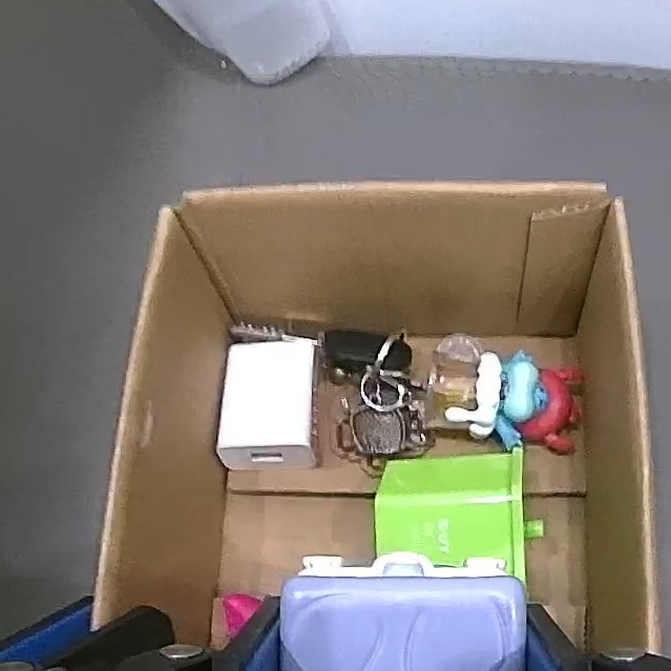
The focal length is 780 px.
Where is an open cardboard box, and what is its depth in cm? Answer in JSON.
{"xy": [383, 252], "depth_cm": 27.3}
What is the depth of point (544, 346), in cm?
31.3
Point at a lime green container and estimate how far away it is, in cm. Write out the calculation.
Location: (452, 525)
Edges: (373, 515), (524, 515)
Apparent size = 524 - 373 = 151 px
Physical size ~ 5.0 cm
Distance from the camera = focal length * physical size / apparent size = 780 * 5.0 / 151 = 25.8 cm
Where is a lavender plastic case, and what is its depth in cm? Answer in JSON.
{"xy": [404, 662], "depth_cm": 11.8}
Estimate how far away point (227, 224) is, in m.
0.260
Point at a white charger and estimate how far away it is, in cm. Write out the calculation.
Location: (268, 410)
Edges: (265, 469), (274, 340)
Apparent size = sqrt((274 - 265)**2 + (469 - 340)**2) = 129 px
Physical size ~ 5.1 cm
Distance from the camera = focal length * physical size / apparent size = 780 * 5.1 / 129 = 30.8 cm
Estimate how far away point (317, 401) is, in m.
0.313
